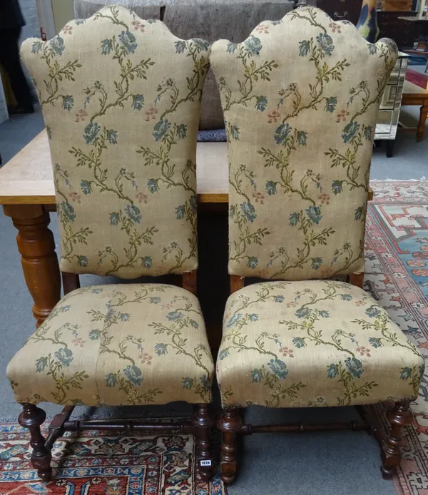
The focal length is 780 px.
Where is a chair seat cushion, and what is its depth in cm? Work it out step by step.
Pixel: (312, 347)
Edge pixels: (222, 339), (422, 359)
Apparent span = √((422 - 222)² + (359 - 339)²) = 201 px
Real span ≈ 51.2 cm
Distance = focal length · real span / apparent span = 780 · 51.2 / 201 = 198.7 cm
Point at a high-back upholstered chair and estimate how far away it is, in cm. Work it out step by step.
Pixel: (118, 224)
Edge pixels: (46, 477), (125, 10)
Apparent span = √((125 - 46)² + (477 - 10)²) = 474 px
Real span ≈ 127.2 cm
Distance = focal length · real span / apparent span = 780 · 127.2 / 474 = 209.3 cm
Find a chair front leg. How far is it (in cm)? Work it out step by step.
Pixel: (394, 438)
Edge pixels: (385, 478), (404, 401)
Apparent span = √((404 - 385)² + (478 - 401)²) = 79 px
Real span ≈ 21.3 cm
Distance = focal length · real span / apparent span = 780 · 21.3 / 79 = 210.3 cm
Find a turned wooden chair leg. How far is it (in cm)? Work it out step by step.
Pixel: (37, 439)
Edge pixels: (28, 404), (46, 481)
Apparent span = √((46 - 28)² + (481 - 404)²) = 79 px
Real span ≈ 21.1 cm
Distance = focal length · real span / apparent span = 780 · 21.1 / 79 = 208.3 cm
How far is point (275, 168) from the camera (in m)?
2.152
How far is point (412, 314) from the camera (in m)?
2.817
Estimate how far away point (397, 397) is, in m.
2.001
